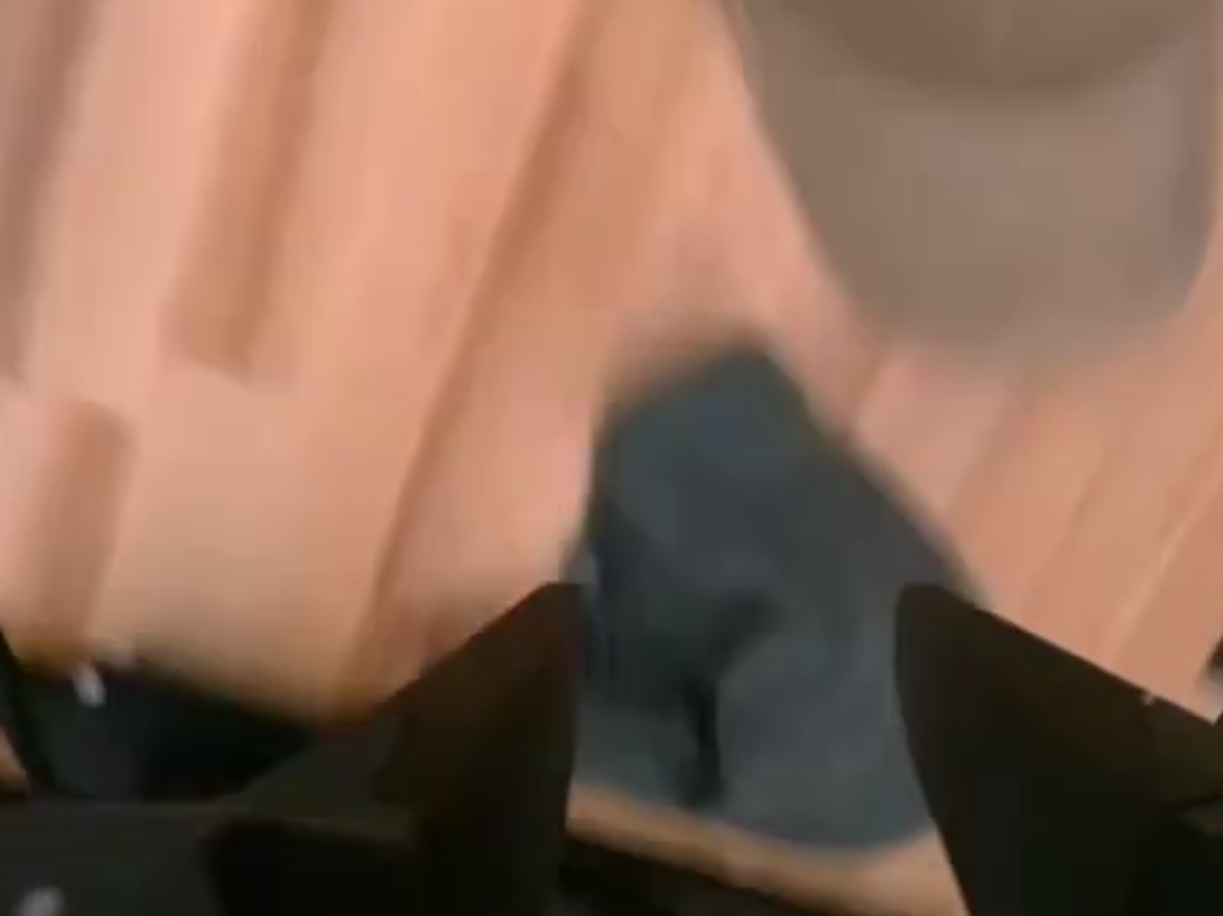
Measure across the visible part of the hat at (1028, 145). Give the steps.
Actual size ~ 15.1 cm
Edges: (773, 145), (1212, 145)
Size in the image = 1212 - 773 = 439 px
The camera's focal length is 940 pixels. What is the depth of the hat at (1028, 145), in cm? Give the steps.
Depth = focal length * actual size / size in the image = 940 * 15.1 / 439 = 32.3 cm
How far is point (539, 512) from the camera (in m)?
0.340
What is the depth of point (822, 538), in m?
0.337
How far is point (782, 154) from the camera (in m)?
0.308
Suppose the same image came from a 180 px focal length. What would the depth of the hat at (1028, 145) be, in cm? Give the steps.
Depth = focal length * actual size / size in the image = 180 * 15.1 / 439 = 6.2 cm
